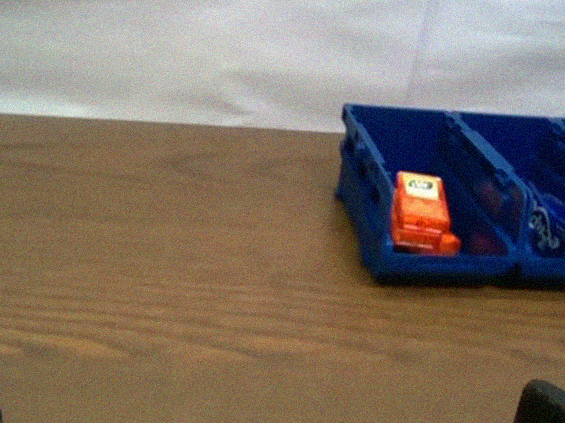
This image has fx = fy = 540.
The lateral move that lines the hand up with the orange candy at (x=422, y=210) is 114 millimetres to the right.
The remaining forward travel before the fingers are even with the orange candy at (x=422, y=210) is 301 millimetres.
